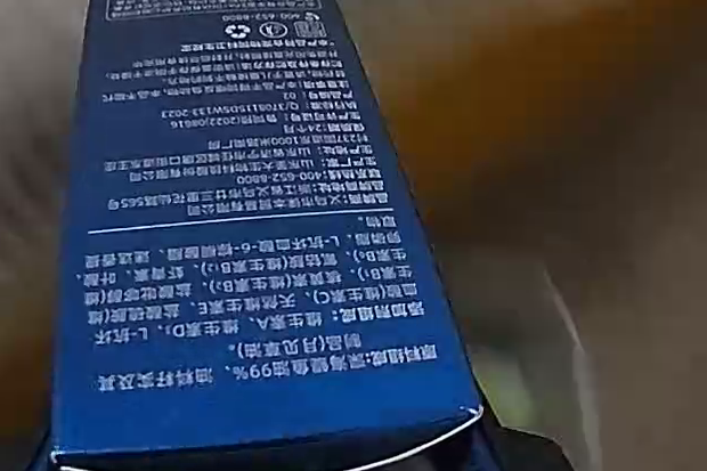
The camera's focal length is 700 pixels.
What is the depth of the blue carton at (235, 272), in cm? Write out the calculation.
True size ≈ 6.0 cm
Opposite edges: (60, 287), (430, 256)
Size in pixels = √((430 − 60)² + (287 − 256)²) = 371 px
Depth = focal length × true size / size in pixels = 700 × 6.0 / 371 = 11.3 cm
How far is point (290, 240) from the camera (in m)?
0.114
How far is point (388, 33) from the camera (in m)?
0.282
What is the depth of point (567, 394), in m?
0.404
